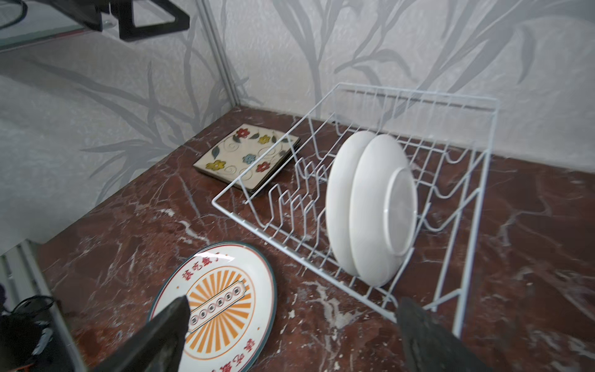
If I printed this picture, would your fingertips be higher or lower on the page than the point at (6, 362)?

higher

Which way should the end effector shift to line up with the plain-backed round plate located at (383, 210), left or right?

right

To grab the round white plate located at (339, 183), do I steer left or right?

right

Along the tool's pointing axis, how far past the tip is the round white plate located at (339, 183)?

15.8 centimeters

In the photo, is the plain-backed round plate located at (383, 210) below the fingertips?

no

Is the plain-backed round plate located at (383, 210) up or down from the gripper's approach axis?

down

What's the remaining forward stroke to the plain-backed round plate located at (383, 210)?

14.5 centimeters

